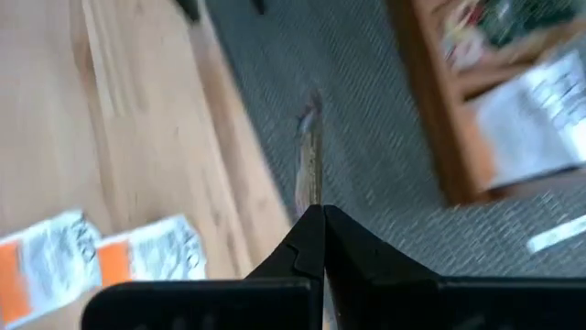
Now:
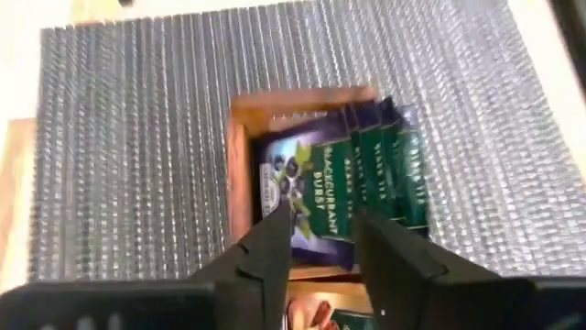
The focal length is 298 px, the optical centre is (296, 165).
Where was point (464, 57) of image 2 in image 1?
out of view
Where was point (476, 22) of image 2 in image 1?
out of view
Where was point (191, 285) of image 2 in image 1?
on the gripper
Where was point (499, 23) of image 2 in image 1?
out of view
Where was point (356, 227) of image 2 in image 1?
on the gripper
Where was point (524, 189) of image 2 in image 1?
out of view
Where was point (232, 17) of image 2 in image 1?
out of view
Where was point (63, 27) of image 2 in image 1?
out of view
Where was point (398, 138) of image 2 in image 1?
out of view
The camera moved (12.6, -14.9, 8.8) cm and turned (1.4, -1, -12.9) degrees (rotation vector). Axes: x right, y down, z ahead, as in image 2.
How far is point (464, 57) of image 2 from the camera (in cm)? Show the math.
Same point in image 1: out of view, so can't triangulate
Estimated depth ≈ 21.9 cm
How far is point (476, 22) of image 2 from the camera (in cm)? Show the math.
Same point in image 1: out of view, so can't triangulate
Estimated depth ≈ 22.7 cm
